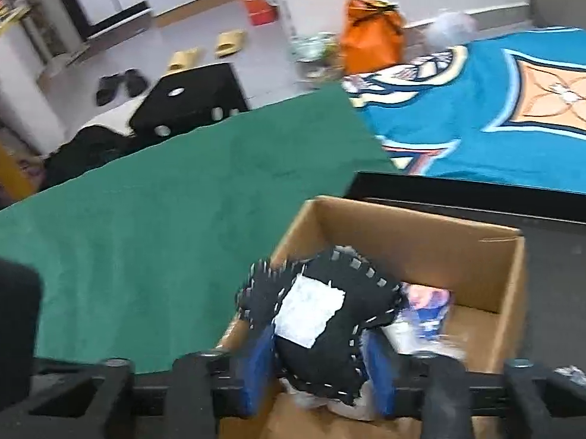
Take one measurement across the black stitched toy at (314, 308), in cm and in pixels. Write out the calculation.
Actual size ≈ 4.5 cm
Edge pixels: (283, 378), (343, 246)
Size in pixels = sqrt((343 - 283)^2 + (378 - 246)^2) = 145 px
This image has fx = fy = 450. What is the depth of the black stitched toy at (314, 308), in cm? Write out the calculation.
Distance = focal length * actual size / size in pixels = 450 * 4.5 / 145 = 14.0 cm
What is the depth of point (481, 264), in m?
0.288
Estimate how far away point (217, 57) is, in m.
1.883
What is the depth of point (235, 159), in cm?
55.8
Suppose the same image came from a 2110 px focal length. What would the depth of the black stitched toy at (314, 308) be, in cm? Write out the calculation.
Distance = focal length * actual size / size in pixels = 2110 * 4.5 / 145 = 65.5 cm
